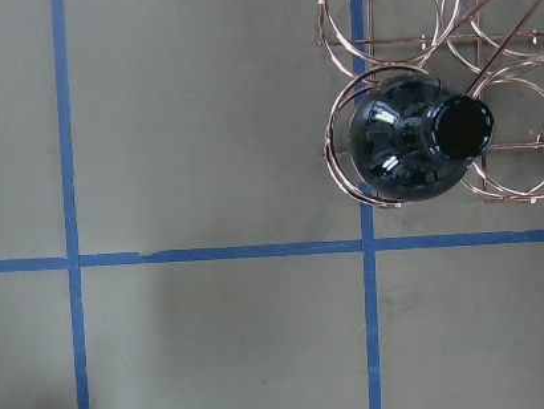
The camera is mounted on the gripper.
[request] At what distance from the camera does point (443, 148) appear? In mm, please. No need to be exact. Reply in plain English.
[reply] From where the picture was taken, point (443, 148) is about 250 millimeters away.
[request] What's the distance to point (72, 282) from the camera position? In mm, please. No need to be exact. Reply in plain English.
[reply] Relative to the camera, point (72, 282) sits at a depth of 516 millimeters.
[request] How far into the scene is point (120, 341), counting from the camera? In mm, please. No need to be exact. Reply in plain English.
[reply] The depth of point (120, 341) is 513 millimeters.
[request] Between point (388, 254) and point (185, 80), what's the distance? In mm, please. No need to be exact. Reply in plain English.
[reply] The vector from point (388, 254) to point (185, 80) has a length of 218 millimeters.
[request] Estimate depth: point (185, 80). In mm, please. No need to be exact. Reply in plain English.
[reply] The distance between the lens and point (185, 80) is 513 millimeters.
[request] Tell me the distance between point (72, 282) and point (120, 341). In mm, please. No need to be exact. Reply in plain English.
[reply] The segment joining point (72, 282) and point (120, 341) has a length of 64 millimeters.
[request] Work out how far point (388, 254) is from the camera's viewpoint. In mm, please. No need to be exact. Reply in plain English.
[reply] Point (388, 254) sits 502 millimeters from the camera.
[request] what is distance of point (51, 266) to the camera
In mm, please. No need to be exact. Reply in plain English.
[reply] The camera is separated from point (51, 266) by 517 millimeters.
